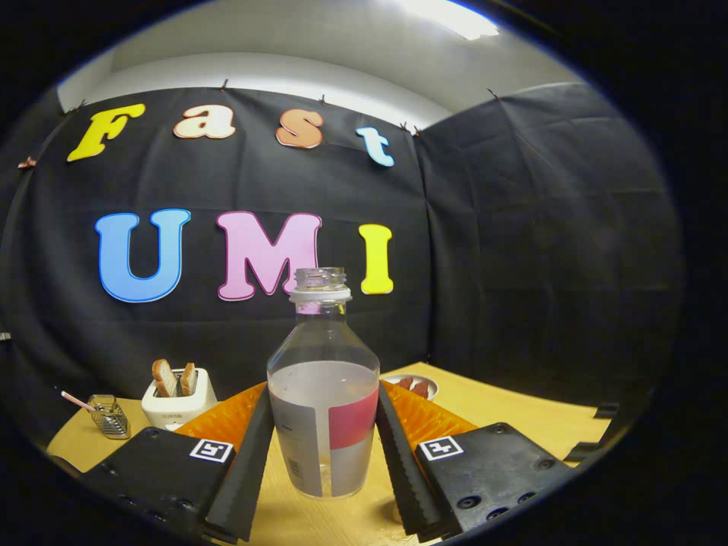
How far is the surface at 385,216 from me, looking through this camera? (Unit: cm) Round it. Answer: 105
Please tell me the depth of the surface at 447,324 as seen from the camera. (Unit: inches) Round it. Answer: 45
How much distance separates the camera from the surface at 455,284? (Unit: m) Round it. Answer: 1.15
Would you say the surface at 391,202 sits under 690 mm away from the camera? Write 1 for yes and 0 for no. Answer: 0
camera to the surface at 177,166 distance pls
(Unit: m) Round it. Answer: 0.55
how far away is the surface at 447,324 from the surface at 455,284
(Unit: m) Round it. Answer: 0.22
